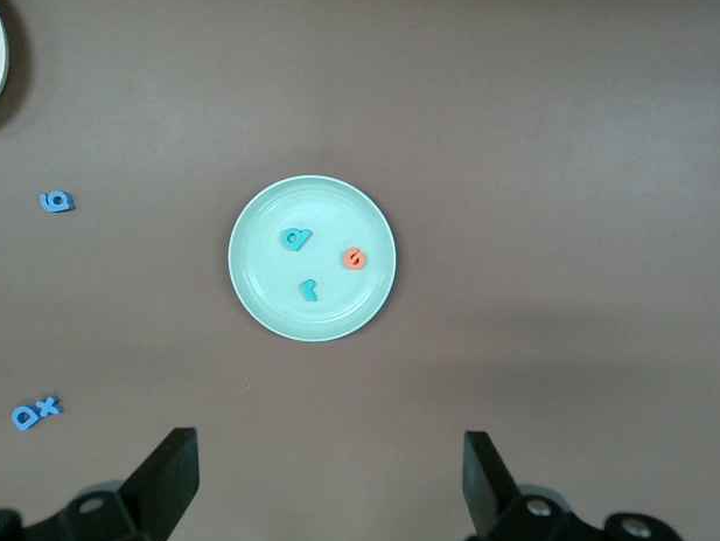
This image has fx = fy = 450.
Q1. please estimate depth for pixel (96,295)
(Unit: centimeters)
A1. It's about 57 centimeters away.

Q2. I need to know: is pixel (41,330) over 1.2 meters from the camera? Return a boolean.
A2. False

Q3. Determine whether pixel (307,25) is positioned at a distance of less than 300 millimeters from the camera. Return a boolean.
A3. False

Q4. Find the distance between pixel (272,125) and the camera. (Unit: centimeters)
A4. Roughly 54 centimeters from the viewpoint.

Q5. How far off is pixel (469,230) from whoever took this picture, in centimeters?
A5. Somewhere near 55 centimeters.

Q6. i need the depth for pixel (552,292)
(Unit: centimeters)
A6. It's roughly 56 centimeters from the lens.

